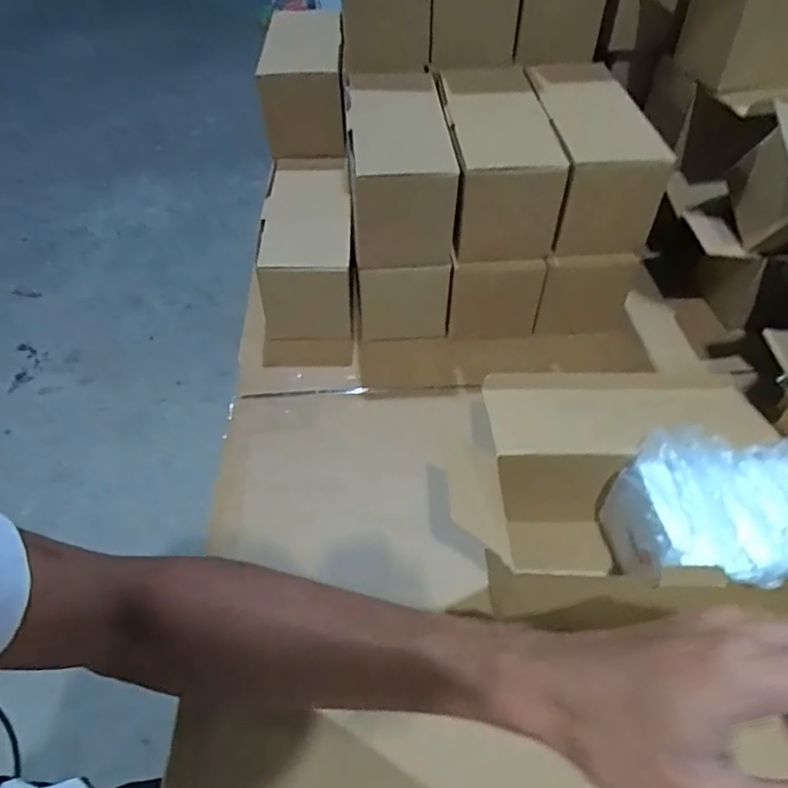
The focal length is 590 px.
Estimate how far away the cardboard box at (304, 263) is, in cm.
66.5
